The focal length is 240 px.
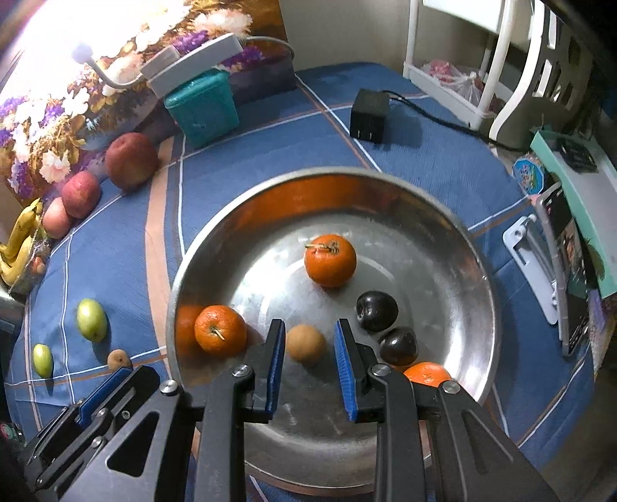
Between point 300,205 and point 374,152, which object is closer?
point 300,205

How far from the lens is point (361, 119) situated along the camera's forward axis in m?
0.207

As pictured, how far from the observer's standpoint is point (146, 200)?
230mm

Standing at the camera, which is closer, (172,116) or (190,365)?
(190,365)

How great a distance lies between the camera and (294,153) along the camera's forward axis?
23.1cm

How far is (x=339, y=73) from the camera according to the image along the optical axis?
12.28 inches

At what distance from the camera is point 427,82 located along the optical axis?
1.007 ft

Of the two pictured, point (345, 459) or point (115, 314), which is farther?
point (115, 314)

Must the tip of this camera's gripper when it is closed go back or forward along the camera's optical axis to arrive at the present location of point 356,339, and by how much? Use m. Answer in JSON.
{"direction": "forward", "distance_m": 0.030}

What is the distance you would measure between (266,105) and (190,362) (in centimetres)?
33.0

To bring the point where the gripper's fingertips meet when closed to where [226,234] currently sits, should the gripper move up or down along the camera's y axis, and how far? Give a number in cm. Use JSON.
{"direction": "up", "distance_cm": 6.0}

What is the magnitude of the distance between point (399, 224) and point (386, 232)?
0.040 feet

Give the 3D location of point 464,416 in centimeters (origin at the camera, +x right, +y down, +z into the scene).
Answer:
(5.0, 4.8, 5.1)

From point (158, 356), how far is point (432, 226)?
250 mm

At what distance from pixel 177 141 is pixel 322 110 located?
214 mm

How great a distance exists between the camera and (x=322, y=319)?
16.8cm

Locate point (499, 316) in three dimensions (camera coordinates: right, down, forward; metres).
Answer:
(0.133, 0.035, 0.121)

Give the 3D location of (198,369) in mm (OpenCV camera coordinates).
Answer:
(-76, 73, 142)

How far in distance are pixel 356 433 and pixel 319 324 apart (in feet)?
0.284

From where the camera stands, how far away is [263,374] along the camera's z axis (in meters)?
0.079

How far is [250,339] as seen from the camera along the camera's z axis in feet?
0.545

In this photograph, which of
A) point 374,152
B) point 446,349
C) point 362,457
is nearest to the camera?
point 362,457

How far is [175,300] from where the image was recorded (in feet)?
0.486

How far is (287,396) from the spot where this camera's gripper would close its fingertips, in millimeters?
61

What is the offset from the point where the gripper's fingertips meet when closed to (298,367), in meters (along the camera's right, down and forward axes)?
(-0.007, 0.035, 0.027)

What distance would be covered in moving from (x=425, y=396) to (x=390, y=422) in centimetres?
2.4

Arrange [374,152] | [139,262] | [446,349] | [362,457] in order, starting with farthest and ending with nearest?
1. [374,152]
2. [139,262]
3. [446,349]
4. [362,457]
